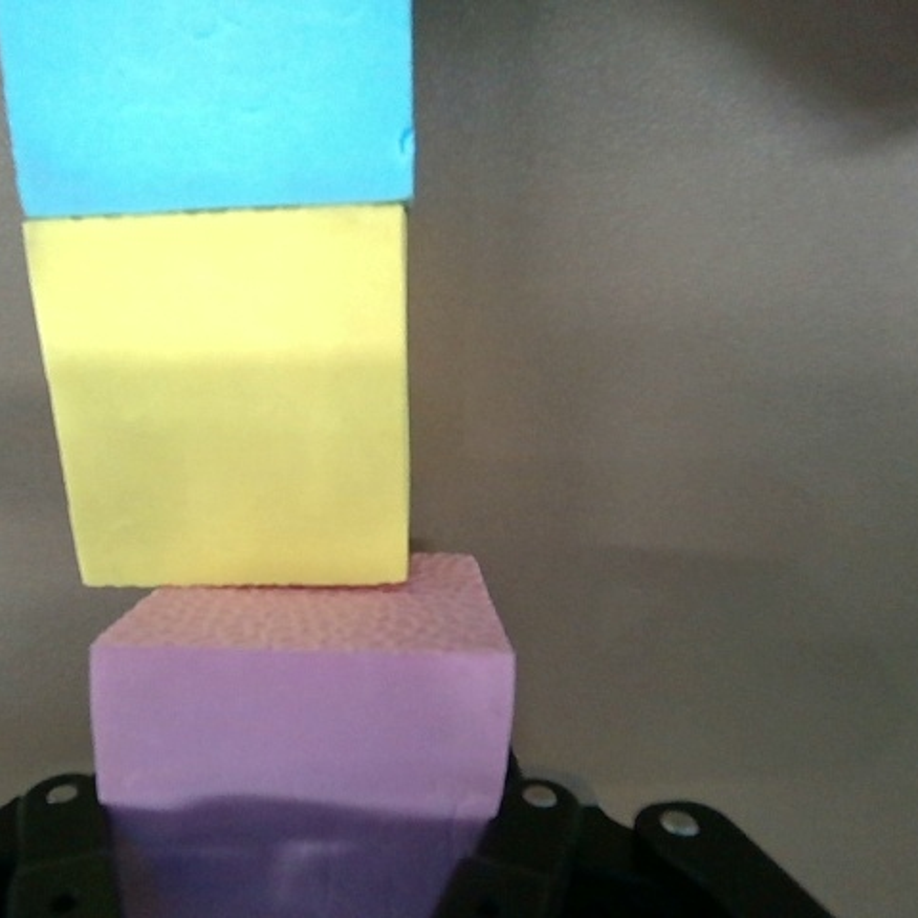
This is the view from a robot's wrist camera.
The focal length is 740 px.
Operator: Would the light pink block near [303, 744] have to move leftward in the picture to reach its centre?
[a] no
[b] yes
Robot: [a]
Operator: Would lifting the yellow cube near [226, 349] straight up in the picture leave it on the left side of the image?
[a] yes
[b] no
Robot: [a]
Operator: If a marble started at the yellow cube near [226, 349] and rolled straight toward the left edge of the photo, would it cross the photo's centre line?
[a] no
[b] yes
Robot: [a]
